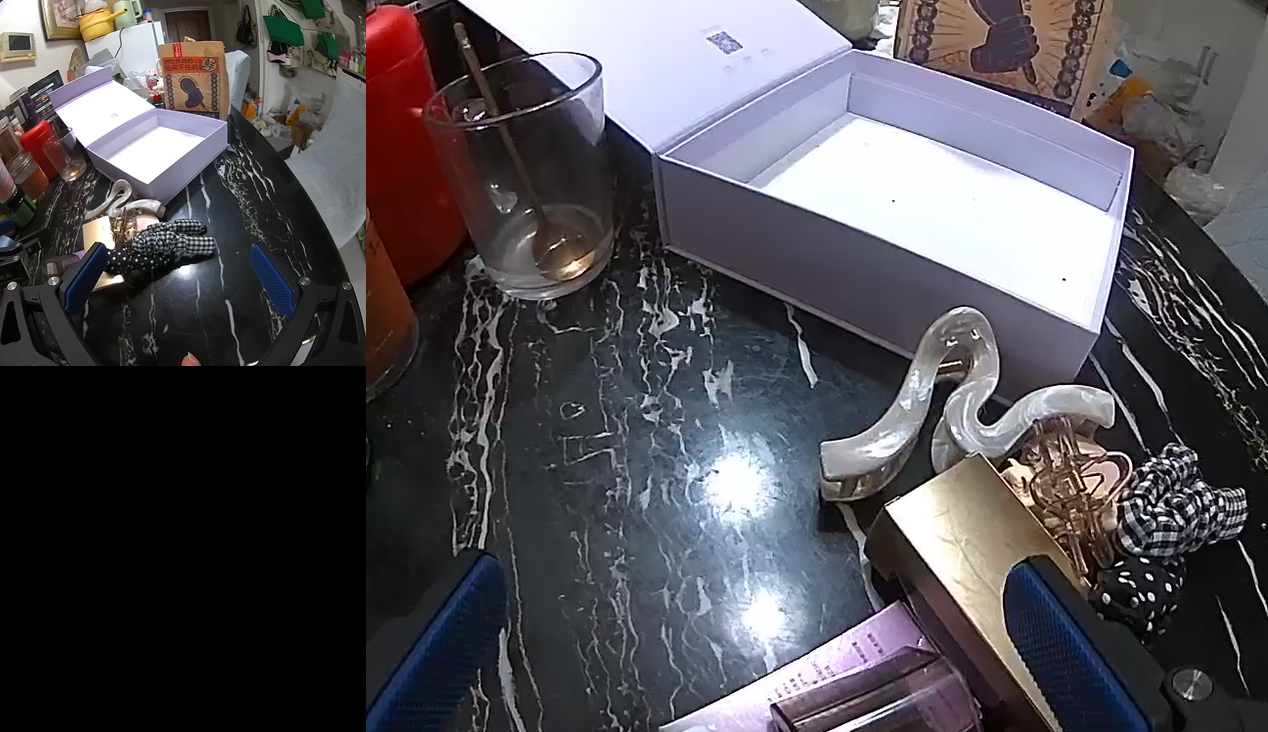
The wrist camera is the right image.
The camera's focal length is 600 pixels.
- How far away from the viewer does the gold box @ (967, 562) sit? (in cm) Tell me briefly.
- 17.4 cm.
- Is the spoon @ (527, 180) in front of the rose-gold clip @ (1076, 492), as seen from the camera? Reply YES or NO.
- NO.
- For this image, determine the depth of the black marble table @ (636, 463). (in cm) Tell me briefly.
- Somewhere near 23.1 cm.
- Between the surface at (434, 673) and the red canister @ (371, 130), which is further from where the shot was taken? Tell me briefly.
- Farther: the red canister @ (371, 130)
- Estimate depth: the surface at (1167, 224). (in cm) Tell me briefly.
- Somewhere near 40.7 cm.
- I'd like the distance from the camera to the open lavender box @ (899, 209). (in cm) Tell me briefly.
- Approximately 36.0 cm.
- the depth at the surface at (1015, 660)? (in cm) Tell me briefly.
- About 15.4 cm.
